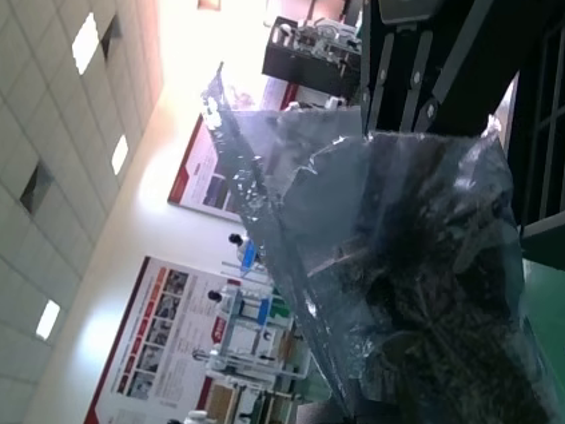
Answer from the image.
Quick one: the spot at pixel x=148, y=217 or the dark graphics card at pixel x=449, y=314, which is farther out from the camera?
The spot at pixel x=148, y=217 is deeper.
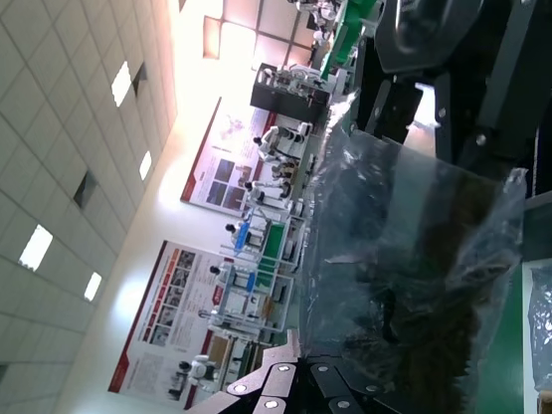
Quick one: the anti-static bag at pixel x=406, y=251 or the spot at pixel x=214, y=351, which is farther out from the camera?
The spot at pixel x=214, y=351 is deeper.
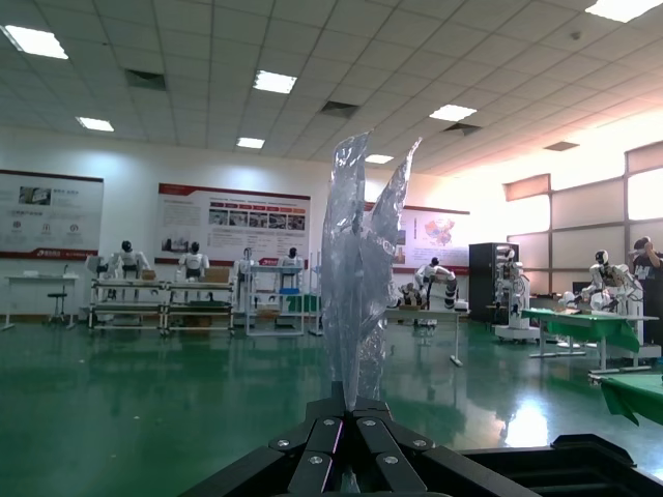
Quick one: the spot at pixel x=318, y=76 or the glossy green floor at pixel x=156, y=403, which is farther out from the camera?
The spot at pixel x=318, y=76 is deeper.
